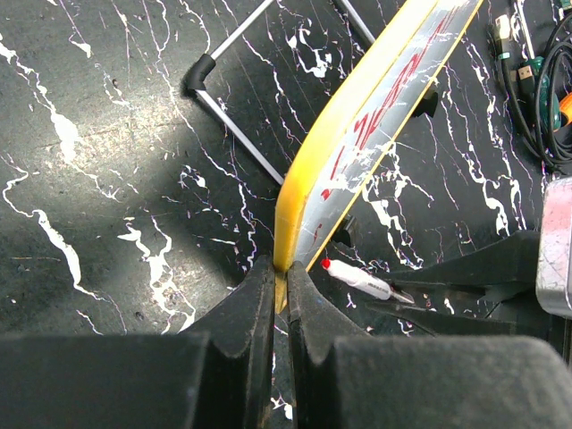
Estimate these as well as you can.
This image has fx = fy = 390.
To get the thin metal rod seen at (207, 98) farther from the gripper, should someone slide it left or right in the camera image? left
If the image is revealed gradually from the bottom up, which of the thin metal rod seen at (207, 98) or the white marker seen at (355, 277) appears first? the white marker
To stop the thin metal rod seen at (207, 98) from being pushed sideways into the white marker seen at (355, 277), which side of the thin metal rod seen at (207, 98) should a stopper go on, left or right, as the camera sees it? right
